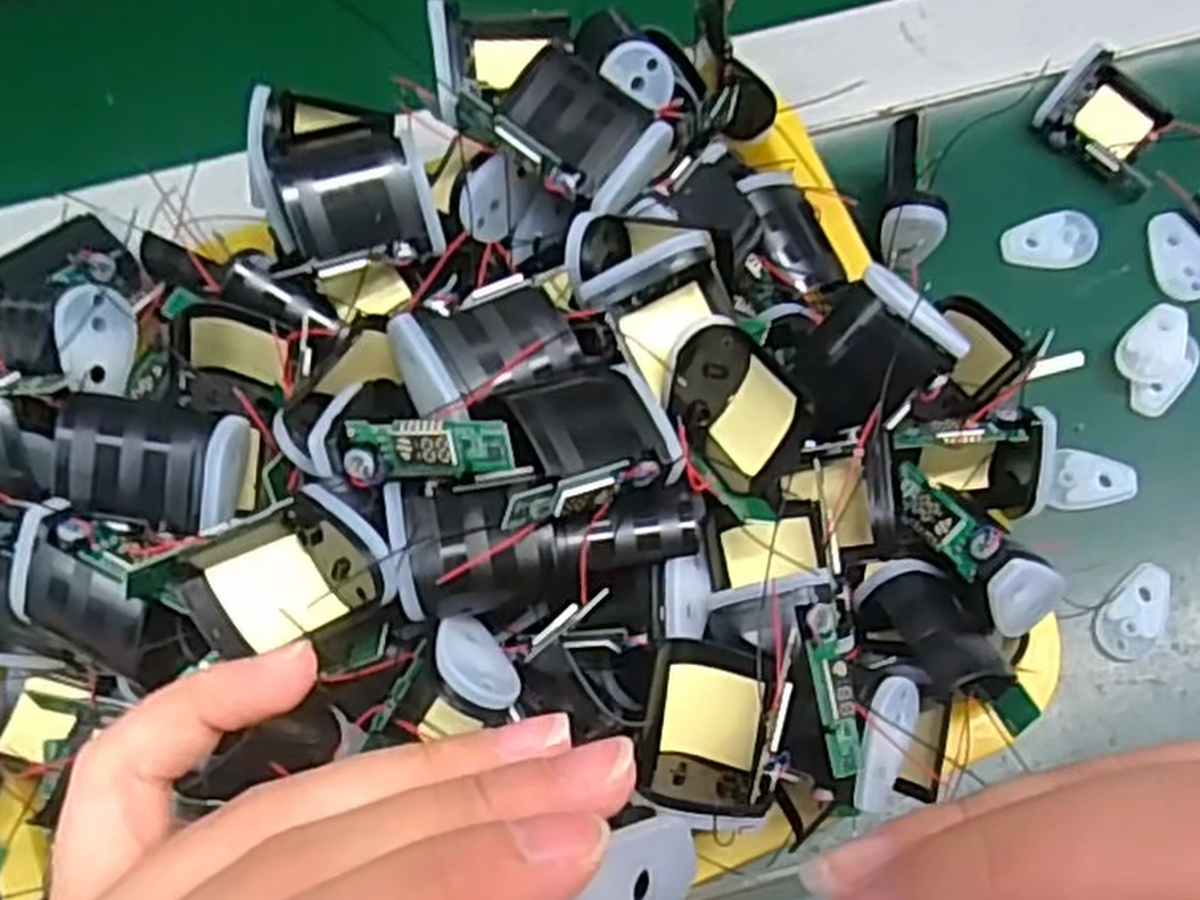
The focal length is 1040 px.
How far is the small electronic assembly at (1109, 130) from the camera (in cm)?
39.6
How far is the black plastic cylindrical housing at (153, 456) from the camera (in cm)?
27.7
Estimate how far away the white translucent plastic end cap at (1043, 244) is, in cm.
39.8
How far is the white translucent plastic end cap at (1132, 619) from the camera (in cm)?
36.3
